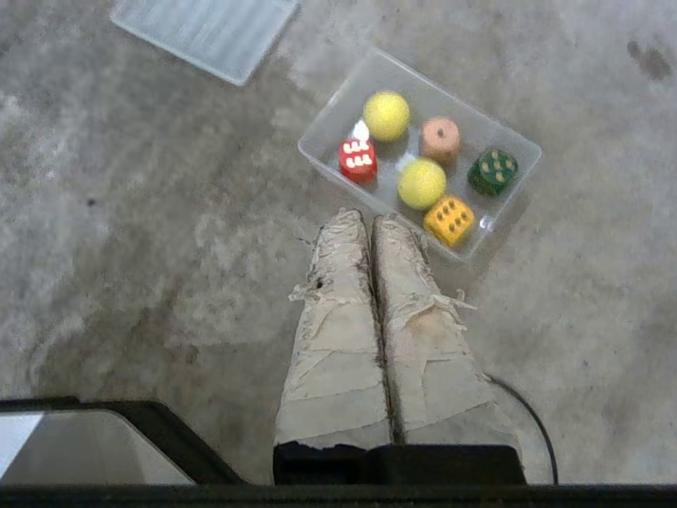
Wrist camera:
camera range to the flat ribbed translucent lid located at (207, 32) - 71 cm.
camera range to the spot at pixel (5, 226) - 67 cm.
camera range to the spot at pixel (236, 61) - 70 cm.
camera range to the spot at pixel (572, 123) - 64 cm.
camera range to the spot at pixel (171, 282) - 64 cm.
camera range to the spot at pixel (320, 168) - 61 cm.
